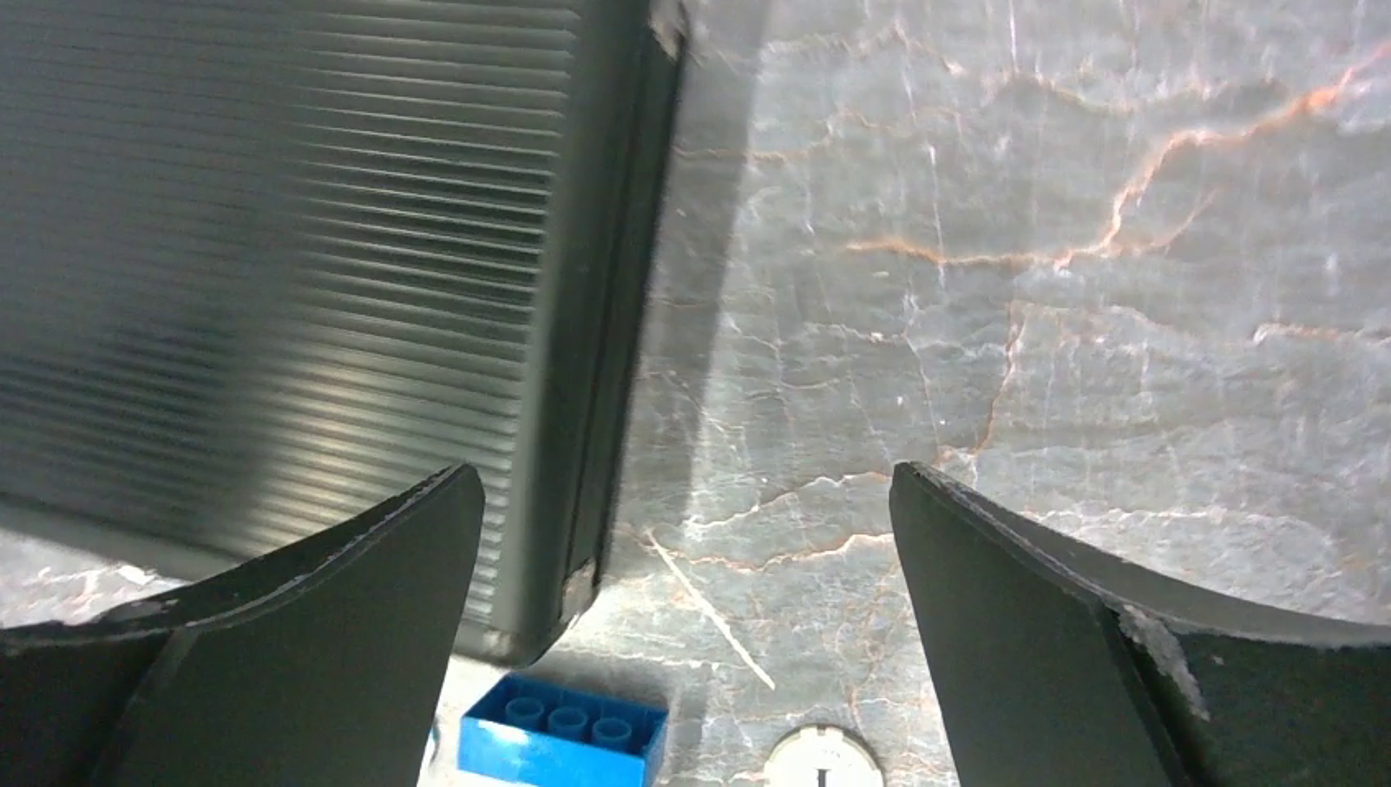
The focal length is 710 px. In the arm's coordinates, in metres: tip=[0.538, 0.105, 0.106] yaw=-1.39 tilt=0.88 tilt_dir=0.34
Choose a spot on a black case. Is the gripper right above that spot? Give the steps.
Black case: at (330, 195)
Where the gripper would land: (740, 441)
Error right in the image ≈ -0.106 m
Error up in the image ≈ 0.071 m
Image right, in the arm's axes = (cos(yaw), sin(yaw)) = (cos(-1.39), sin(-1.39)) = (0.180, -0.984)
Image up, in the arm's axes = (-sin(yaw), cos(yaw)) = (0.984, 0.180)
Move = error right · image right + error up · image up = -0.106 · (0.180, -0.984) + 0.071 · (0.984, 0.180) = (0.051, 0.117) m
Goal = tip + move = (0.538, 0.105) + (0.051, 0.117) = (0.589, 0.222) m
Distance to move = √(0.051² + 0.117²) = 0.128 m
Lined up (within 0.02 m)? 0.128 ≥ 0.02, so no
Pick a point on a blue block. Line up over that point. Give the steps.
Blue block: at (548, 736)
Where the gripper would land: (740, 441)
Error right in the image ≈ -0.058 m
Error up in the image ≈ -0.094 m
Image right, in the arm's axes = (cos(yaw), sin(yaw)) = (cos(-1.39), sin(-1.39)) = (0.180, -0.984)
Image up, in the arm's axes = (-sin(yaw), cos(yaw)) = (0.984, 0.180)
Move = error right · image right + error up · image up = -0.058 · (0.180, -0.984) + (-0.094) · (0.984, 0.180) = (-0.103, 0.040) m
Goal = tip + move = (0.538, 0.105) + (-0.103, 0.040) = (0.435, 0.145) m
Distance to move = √((-0.103)² + 0.040²) = 0.110 m
Lined up before the move (within 0.02 m)? 0.110 ≥ 0.02, so no
